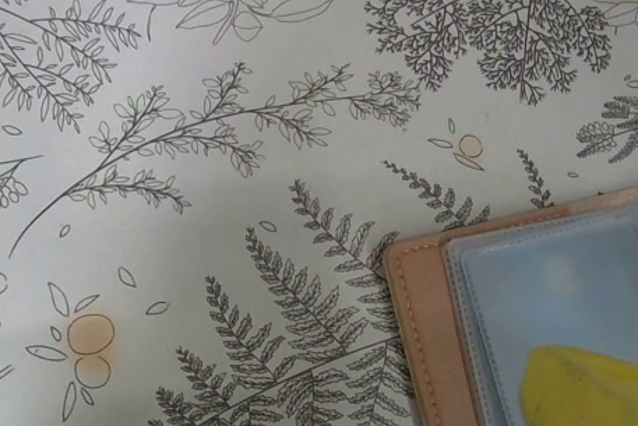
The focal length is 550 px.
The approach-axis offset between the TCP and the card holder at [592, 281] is two inches.
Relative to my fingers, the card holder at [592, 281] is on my right.
